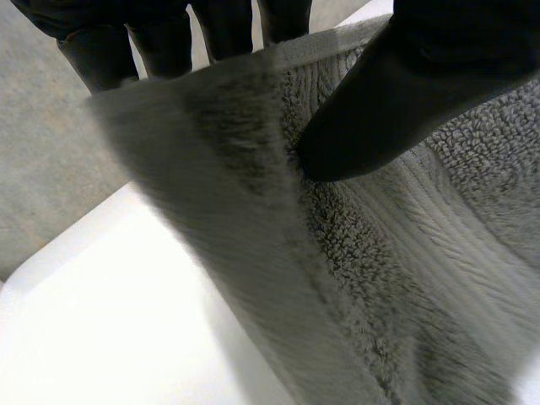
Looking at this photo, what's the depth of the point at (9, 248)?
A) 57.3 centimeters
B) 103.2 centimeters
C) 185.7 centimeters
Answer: A) 57.3 centimeters
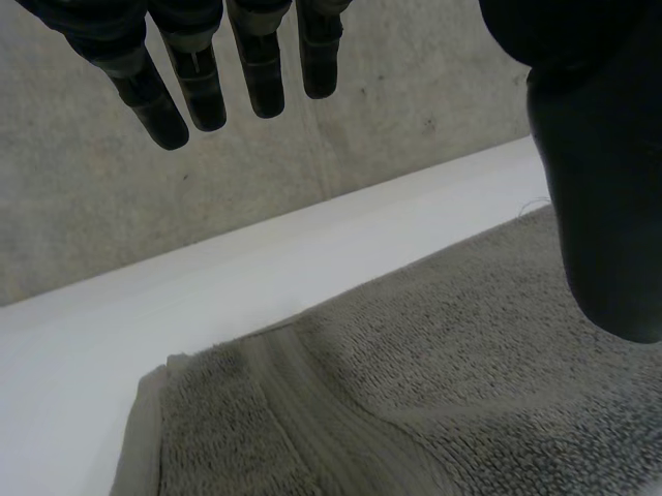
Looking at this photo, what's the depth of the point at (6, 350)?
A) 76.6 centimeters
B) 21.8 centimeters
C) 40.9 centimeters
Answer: C) 40.9 centimeters
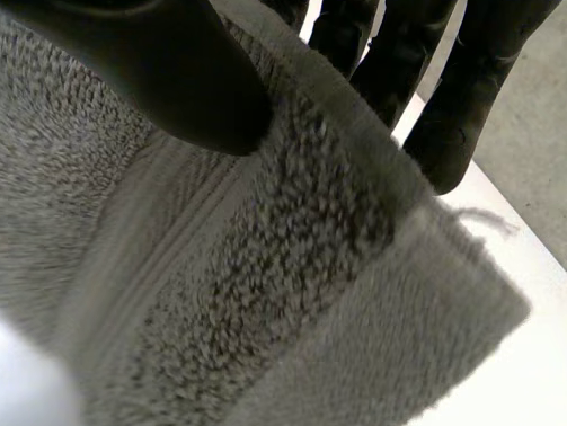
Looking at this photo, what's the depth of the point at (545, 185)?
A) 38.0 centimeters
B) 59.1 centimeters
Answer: B) 59.1 centimeters
